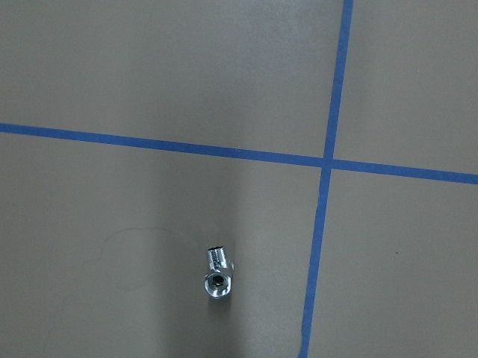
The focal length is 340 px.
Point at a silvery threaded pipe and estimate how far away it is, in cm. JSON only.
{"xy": [218, 281], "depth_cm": 32.8}
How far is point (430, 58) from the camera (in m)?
0.346
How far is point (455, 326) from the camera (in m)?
0.352
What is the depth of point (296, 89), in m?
0.357
